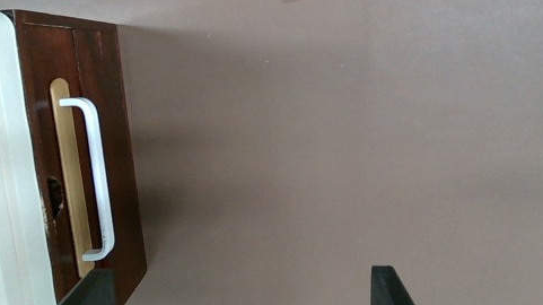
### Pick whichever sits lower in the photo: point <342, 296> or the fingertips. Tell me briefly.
In the photo, point <342, 296> appears lower than the fingertips.

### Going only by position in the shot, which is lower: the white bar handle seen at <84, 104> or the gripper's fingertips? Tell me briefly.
In the shot, the gripper's fingertips appear lower than the white bar handle seen at <84, 104>.

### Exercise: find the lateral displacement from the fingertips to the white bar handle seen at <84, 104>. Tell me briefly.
About 17.1 centimeters to the left, I think.

